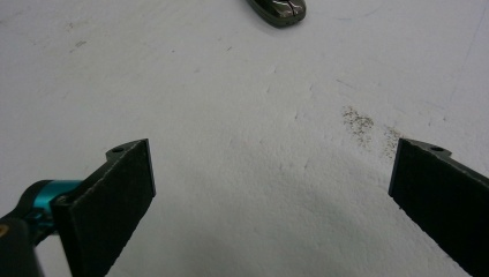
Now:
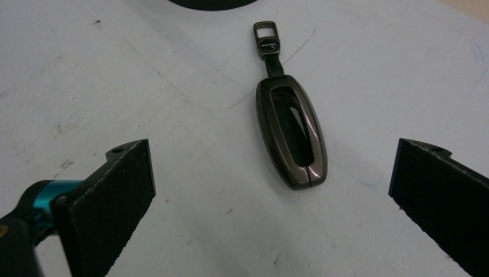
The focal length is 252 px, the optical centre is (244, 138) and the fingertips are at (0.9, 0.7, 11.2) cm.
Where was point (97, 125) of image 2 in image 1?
[105, 19]
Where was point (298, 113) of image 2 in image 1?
out of view
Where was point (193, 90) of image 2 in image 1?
out of view
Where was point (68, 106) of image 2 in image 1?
[78, 12]
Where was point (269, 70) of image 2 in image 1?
out of view
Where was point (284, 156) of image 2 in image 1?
out of view
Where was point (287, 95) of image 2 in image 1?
out of view
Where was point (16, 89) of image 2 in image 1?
[30, 9]
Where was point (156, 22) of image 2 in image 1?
out of view
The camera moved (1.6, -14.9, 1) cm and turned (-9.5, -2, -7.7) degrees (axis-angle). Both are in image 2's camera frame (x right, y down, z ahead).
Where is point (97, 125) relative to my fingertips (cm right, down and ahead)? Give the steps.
In image 1: (105, 19)
Lens distortion: small
With the camera's turn undone = (105, 19) rotated by (9.5, 2, 7.7) degrees = (124, -53)
Shift in y = -53 - 125 = -178 px
Pixels from centre = -53 - 138 = -191 px
Depth = (focal length * move down - pixels from centre * move ahead) / shift = (252 * (-14.9) - (-191) * 1) / (-178) = (-3754.8 - (-191)) / (-178) = -3563.8 / (-178) = 20.0 cm
Right of the camera = (x - centre x) * depth / focal length = (97 - 244) * 20.0 / 252 = -11.7 cm
Down from the camera = (y - centre y) * depth / focal length = (125 - 138) * 20.0 / 252 = -1.0 cm
Offset = (right, down, depth) - fingertips = (-11.7, -1.0, 20.0) - (0.9, 0.7, 11.2) = (-12.6, -1.7, 8.8) cm
Between the fingers? no
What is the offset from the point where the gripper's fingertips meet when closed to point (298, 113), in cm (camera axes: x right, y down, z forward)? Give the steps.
In image 1: out of view, so can't triangulate
Depth: about 17.8 cm
Right of the camera = (x - centre x) * depth / focal length = (298 - 244) * 17.8 / 252 = 3.8 cm
Down from the camera = (y - centre y) * depth / focal length = (113 - 138) * 17.8 / 252 = -1.8 cm
Offset = (right, down, depth) - fingertips = (3.8, -1.8, 17.8) - (0.9, 0.7, 11.2) = (2.9, -2.5, 6.6) cm
Between the fingers? no
